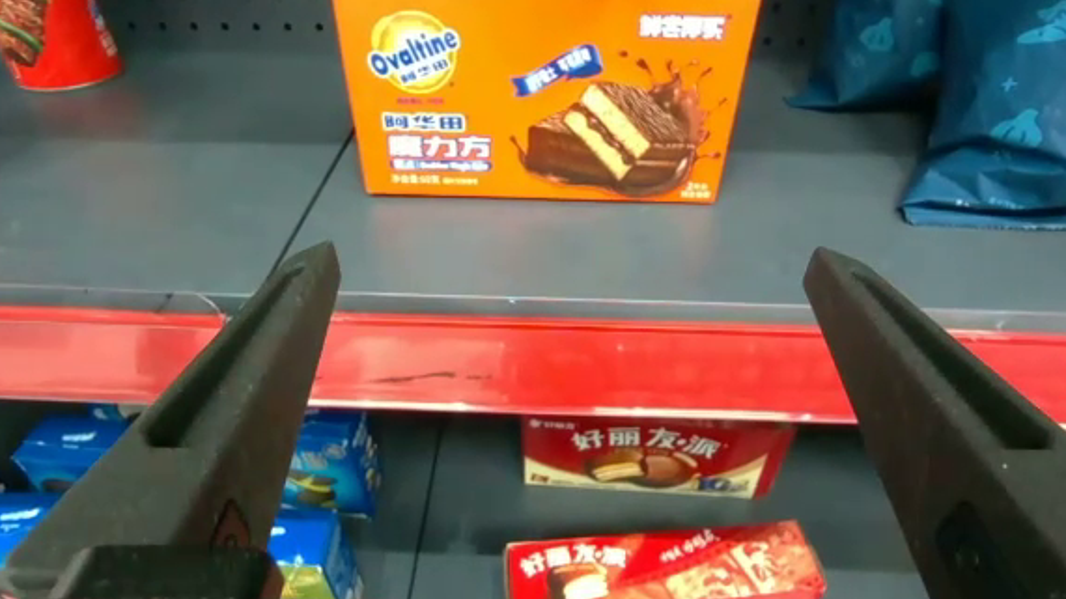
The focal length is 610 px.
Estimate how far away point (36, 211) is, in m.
0.30
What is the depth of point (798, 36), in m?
0.49
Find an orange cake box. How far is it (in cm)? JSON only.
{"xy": [546, 75], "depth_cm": 28.4}
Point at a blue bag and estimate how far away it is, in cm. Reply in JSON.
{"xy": [1027, 163], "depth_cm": 28.2}
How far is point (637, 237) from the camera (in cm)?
28.8
